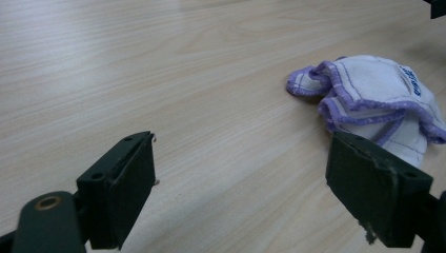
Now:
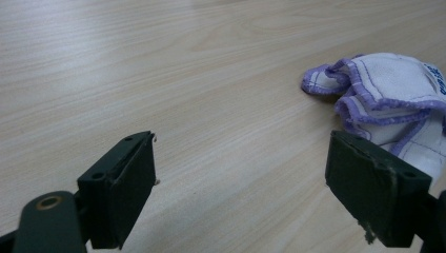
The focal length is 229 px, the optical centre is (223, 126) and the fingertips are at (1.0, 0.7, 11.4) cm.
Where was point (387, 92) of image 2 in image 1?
[365, 93]
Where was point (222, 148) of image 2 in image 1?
[207, 149]
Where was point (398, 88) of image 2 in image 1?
[375, 89]
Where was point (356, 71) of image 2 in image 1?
[336, 73]
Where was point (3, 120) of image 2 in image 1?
out of view
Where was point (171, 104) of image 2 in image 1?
[158, 107]
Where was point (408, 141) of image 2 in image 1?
[387, 140]
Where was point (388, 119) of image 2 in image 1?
[366, 119]
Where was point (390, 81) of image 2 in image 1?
[368, 83]
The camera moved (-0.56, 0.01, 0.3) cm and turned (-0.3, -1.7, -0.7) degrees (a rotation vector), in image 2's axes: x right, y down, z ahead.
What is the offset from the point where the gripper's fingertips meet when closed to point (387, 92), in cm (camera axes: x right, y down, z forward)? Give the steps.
Match in image 1: (365, 93)
Lens distortion: small
Corrected for the turn = (365, 93) rotated by (0.3, 1.7, 0.7) degrees = (375, 93)
Shift in x = 375 - 387 = -12 px
Pixels from centre = 375 - 223 = 152 px
Depth = (focal length * move right - pixels from centre * move ahead) / shift = (229 * (-0.56) - 152 * 0.3) / (-12) = (-128.24 - 45.6) / (-12) = -173.84 / (-12) = 14.5 cm
Right of the camera = (x - centre x) * depth / focal length = (387 - 223) * 14.5 / 229 = 10.4 cm
Down from the camera = (y - centre y) * depth / focal length = (92 - 126) * 14.5 / 229 = -2.2 cm
From the fingertips = (right, down, depth) - fingertips = (10.4, -2.2, 14.5) - (1.0, 0.7, 11.4) = (9.4, -2.9, 3.1) cm
Between the fingers? no
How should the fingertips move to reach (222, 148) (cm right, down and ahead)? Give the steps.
Match in image 1: (207, 149)
Lens distortion: small
Corrected for the turn = (207, 149) rotated by (0.3, 1.7, 0.7) degrees = (214, 148)
Shift in x = 214 - 222 = -8 px, too small to triangulate
Depth: about 15.8 cm
Right of the camera = (x - centre x) * depth / focal length = (222 - 223) * 15.8 / 229 = -0.1 cm
Down from the camera = (y - centre y) * depth / focal length = (148 - 126) * 15.8 / 229 = 1.5 cm
From the fingertips = (right, down, depth) - fingertips = (-0.1, 1.5, 15.8) - (1.0, 0.7, 11.4) = (-1.1, 0.8, 4.4) cm
Between the fingers? no
